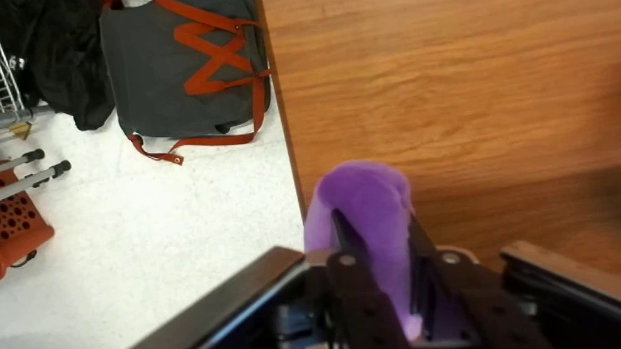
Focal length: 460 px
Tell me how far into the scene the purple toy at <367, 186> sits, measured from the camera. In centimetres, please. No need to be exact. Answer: 16 centimetres
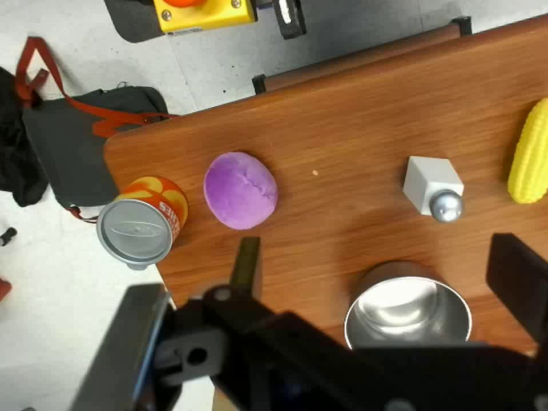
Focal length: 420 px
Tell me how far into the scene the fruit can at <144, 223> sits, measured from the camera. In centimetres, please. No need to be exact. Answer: 37 centimetres
